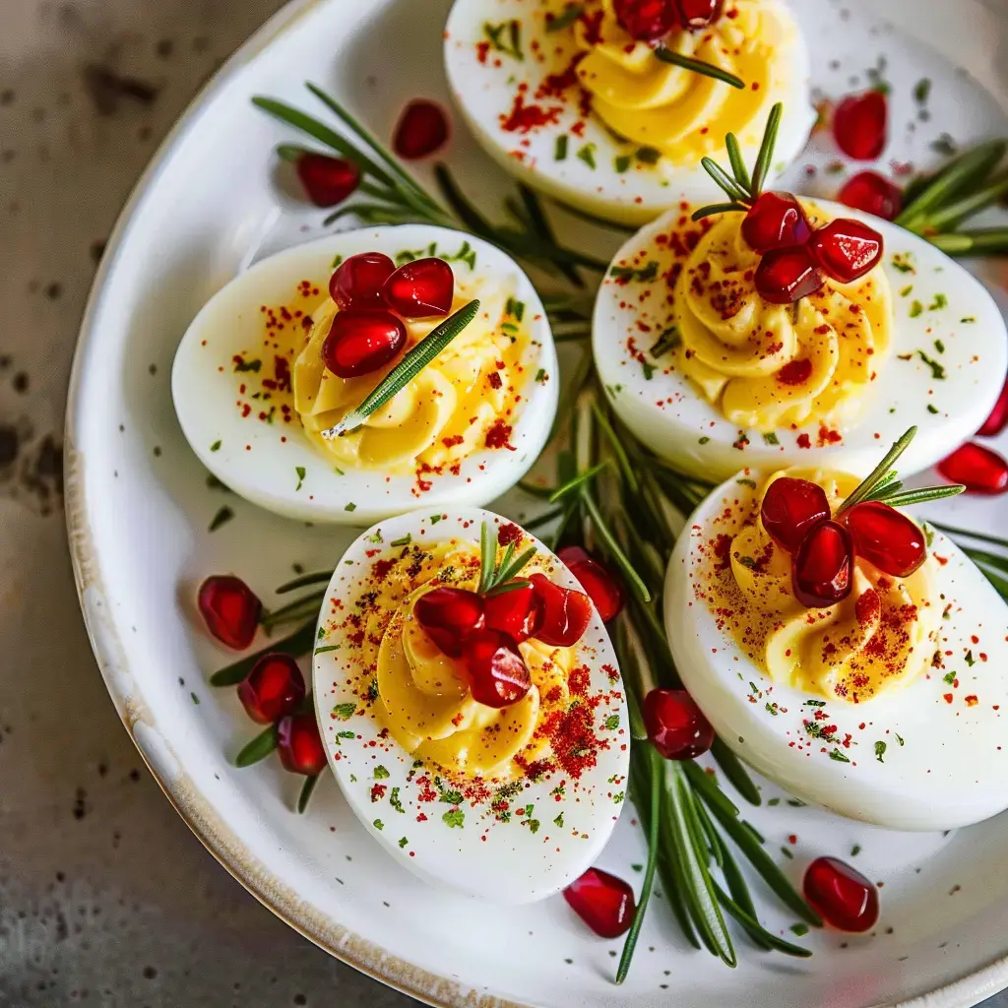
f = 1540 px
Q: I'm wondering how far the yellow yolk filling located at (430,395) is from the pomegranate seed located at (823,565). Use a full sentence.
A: Measured point to point, the pomegranate seed located at (823,565) and the yellow yolk filling located at (430,395) are 0.057 meters apart.
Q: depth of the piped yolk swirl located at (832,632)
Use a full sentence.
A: As far as I can tell, the piped yolk swirl located at (832,632) is 0.205 meters from the camera.
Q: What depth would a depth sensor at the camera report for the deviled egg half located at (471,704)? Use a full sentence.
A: The deviled egg half located at (471,704) sits 0.203 meters from the camera.
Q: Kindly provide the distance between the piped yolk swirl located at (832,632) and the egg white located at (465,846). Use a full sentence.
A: The segment joining the piped yolk swirl located at (832,632) and the egg white located at (465,846) has a length of 0.057 meters.
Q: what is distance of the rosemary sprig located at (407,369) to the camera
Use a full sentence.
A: The rosemary sprig located at (407,369) is at a depth of 0.202 meters.
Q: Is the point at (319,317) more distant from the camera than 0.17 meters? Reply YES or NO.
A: YES.
